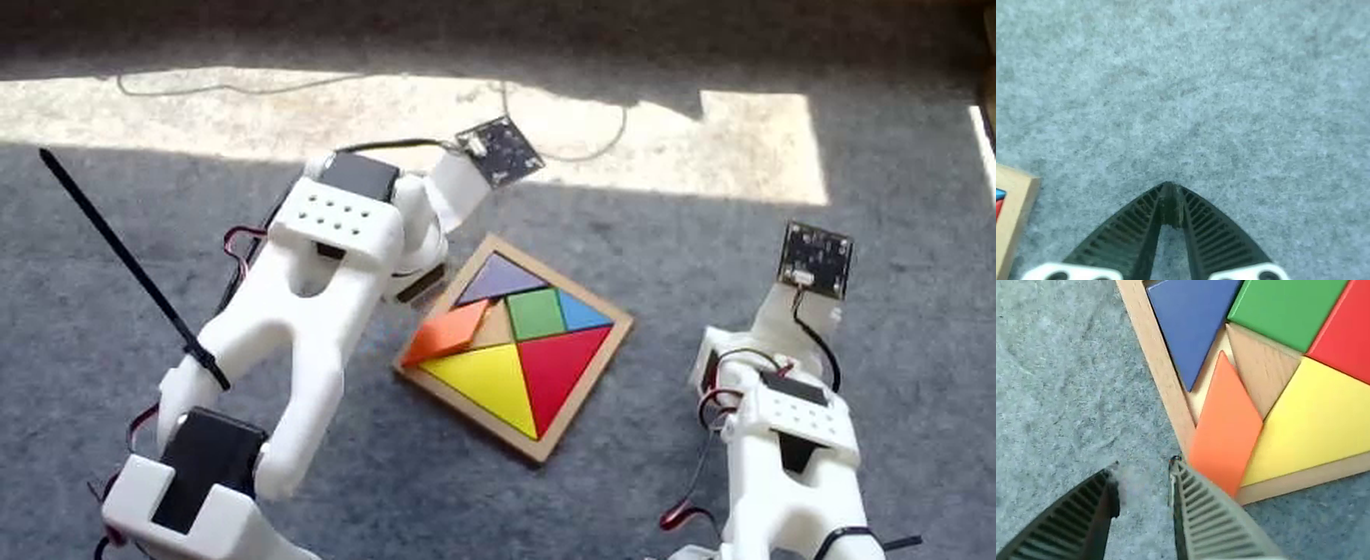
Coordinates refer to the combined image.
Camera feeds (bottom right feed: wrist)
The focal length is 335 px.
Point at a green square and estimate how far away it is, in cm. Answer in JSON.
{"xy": [1291, 290], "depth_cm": 13.1}
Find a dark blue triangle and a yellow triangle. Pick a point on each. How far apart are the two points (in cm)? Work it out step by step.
Dark blue triangle: pixel (1199, 305), depth ≈ 13.8 cm
Yellow triangle: pixel (1325, 416), depth ≈ 14.3 cm
Offset in the image plane ≈ 7.1 cm
Depth offset = 14.3 − 13.8 = 0.5 cm
Total distance = √(offset in the image plane² + depth offset²) = √(7.1² + 0.5²) = 7.1 cm
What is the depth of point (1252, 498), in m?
0.16
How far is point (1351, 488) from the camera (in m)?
0.16
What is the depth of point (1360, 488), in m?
0.16
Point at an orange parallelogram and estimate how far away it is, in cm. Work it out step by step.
Position in the image: (1228, 424)
Edges: (1200, 415), (1259, 434)
Span in pixels = √((1259 − 1200)² + (434 − 415)²) = 62 px
Real span ≈ 2.7 cm
Depth = focal length × real span / span in pixels = 335 × 2.7 / 62 = 14.6 cm
